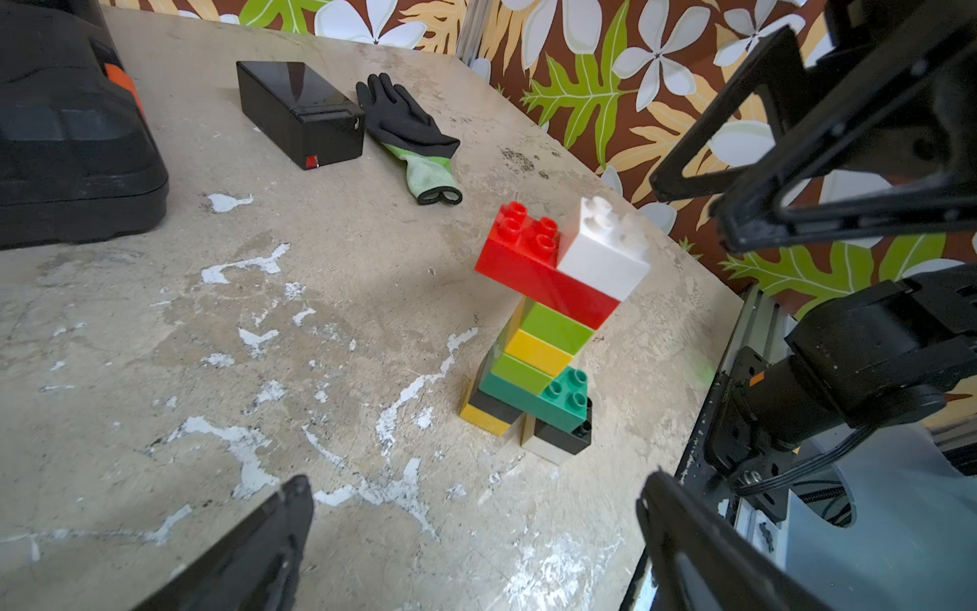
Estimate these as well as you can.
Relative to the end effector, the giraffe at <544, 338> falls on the right.
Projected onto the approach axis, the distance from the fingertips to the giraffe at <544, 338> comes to 0.08 meters.
